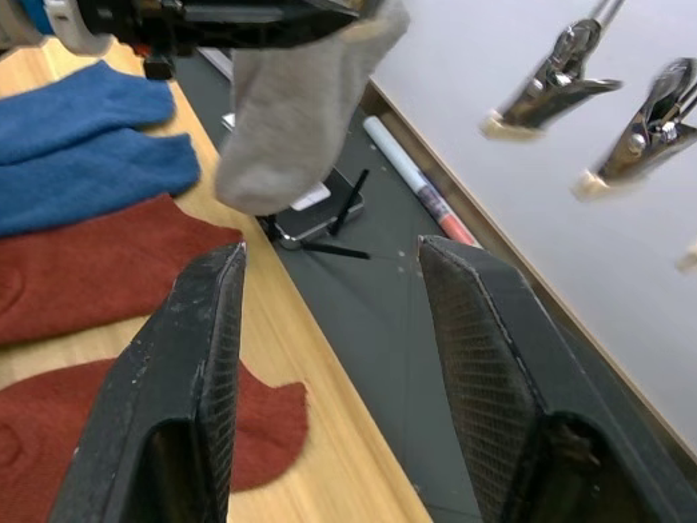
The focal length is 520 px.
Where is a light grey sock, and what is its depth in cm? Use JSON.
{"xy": [297, 95], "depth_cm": 30.1}
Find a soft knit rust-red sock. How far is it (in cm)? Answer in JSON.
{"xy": [100, 270], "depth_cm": 34.6}
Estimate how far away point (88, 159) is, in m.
0.404
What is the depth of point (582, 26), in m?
0.189
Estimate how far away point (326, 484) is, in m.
0.288
